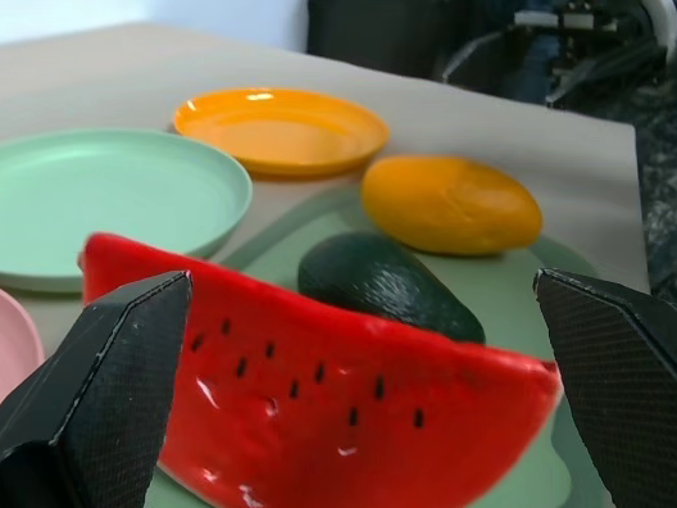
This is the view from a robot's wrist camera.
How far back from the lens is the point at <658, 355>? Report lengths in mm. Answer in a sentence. From the viewpoint of this photo, the point at <658, 355> is 68 millimetres away.
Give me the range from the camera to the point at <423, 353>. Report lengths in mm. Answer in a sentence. The distance from the camera to the point at <423, 353> is 143 millimetres.
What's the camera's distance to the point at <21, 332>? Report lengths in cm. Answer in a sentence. The distance between the lens and the point at <21, 332> is 20.3 centimetres.
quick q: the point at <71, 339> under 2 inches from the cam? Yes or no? No
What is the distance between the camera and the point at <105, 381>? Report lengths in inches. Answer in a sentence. From where the picture was taken, the point at <105, 381> is about 2.5 inches away.
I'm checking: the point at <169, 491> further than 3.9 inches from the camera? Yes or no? Yes
